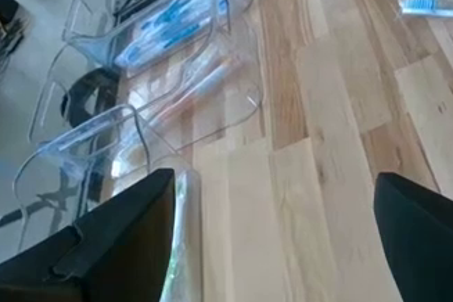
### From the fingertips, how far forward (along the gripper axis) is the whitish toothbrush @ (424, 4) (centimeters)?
roughly 33 cm

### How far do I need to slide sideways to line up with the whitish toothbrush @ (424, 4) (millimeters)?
right: 161 mm

